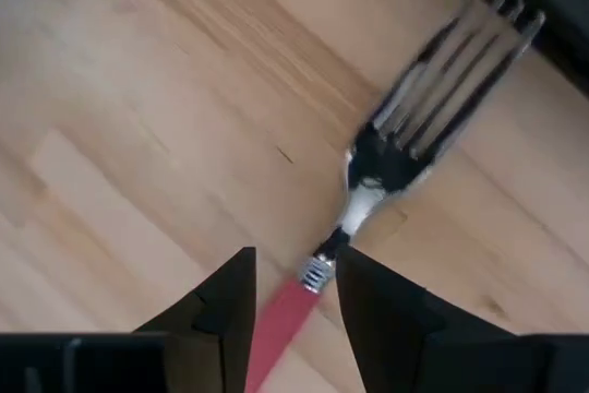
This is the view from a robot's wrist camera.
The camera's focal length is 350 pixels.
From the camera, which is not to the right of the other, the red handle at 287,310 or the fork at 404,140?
the red handle
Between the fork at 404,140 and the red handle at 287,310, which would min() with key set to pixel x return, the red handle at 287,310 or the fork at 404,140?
the red handle
